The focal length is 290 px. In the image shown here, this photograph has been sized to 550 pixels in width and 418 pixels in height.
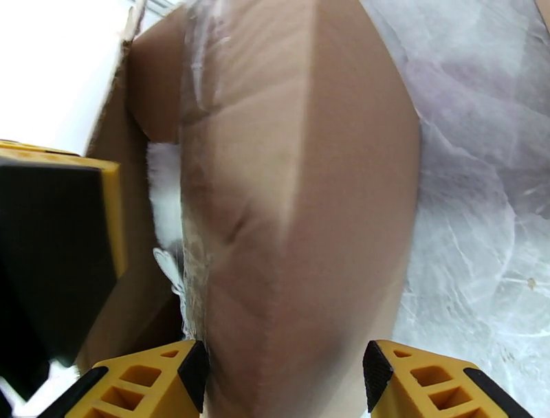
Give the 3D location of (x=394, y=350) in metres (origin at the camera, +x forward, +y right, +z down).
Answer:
(0.078, 0.035, 0.044)

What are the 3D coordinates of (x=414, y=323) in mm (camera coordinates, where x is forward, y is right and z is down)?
(179, 94, 81)

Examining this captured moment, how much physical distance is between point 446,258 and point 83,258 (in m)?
0.200

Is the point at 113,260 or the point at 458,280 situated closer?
the point at 113,260

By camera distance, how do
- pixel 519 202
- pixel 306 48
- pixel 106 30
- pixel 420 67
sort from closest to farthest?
pixel 306 48 < pixel 519 202 < pixel 420 67 < pixel 106 30

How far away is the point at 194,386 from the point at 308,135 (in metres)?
0.083

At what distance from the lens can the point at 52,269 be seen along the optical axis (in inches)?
1.95

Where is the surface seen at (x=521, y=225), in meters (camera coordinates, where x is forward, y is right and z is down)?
(0.145, 0.164, 0.010)

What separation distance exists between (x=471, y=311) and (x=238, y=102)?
193mm

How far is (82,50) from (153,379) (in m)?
0.578

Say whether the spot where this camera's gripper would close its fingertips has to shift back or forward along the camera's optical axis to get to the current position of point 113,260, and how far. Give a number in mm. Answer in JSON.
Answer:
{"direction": "back", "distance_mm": 17}

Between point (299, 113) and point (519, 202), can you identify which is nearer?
point (299, 113)

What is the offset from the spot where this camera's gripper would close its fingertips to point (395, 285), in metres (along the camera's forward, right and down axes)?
(0.076, 0.067, -0.002)

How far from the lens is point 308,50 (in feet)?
0.238

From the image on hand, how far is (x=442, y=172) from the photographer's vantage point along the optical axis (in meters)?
0.182

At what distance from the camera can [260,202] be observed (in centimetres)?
7.6

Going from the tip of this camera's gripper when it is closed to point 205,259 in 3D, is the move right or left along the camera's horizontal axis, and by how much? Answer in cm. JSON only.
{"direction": "left", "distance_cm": 2.6}

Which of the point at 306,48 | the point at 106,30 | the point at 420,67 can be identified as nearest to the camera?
the point at 306,48

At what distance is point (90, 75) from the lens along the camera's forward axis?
1.336 feet

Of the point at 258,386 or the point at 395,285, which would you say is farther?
the point at 395,285

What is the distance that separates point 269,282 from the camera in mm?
73

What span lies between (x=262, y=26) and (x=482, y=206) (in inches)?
6.99

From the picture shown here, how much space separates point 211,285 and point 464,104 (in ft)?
0.684

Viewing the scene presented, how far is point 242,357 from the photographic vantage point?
0.077 m

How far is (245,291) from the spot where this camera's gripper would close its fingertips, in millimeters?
33

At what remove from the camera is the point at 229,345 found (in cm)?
7.9

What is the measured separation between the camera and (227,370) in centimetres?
8.0
